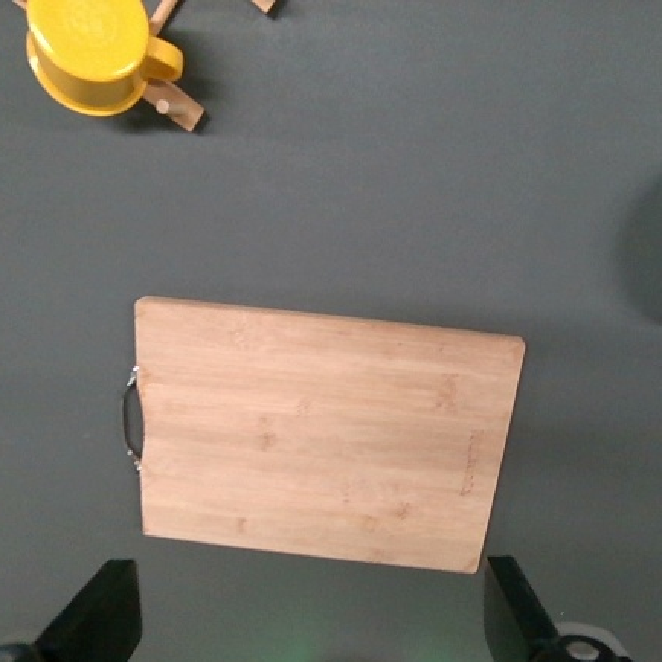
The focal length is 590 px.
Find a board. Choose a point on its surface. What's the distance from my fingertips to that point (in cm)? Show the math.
Where the fingertips would meet: pixel (313, 595), depth ≈ 16.4 cm
Board: pixel (314, 435), depth ≈ 53.2 cm
Ahead = object depth - fingertip depth = 53.2 - 16.4 = 36.8 cm
Right of the fingertips ≈ -2.2 cm
Down from the fingertips ≈ -0.6 cm
Straight-line distance = sqrt(ahead^2 + right^2 + down^2) = sqrt(36.8^2 + (-2.2)^2 + (-0.6)^2) = 36.9 cm
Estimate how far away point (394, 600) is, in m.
0.604
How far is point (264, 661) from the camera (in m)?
0.641
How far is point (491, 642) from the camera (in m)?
0.142
